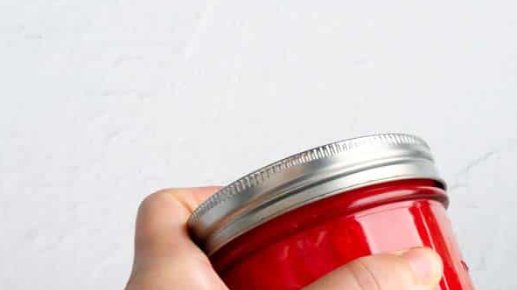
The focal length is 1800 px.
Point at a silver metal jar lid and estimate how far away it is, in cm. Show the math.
Location: (308, 182)
Edges: (188, 223), (425, 143)
Apparent size = √((425 - 188)² + (223 - 143)²) = 250 px
Real size ≈ 7.9 cm
Distance from the camera = focal length × real size / apparent size = 1800 × 7.9 / 250 = 56.9 cm
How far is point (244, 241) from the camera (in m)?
0.575
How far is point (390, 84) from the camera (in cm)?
87.3
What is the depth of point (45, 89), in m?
0.860
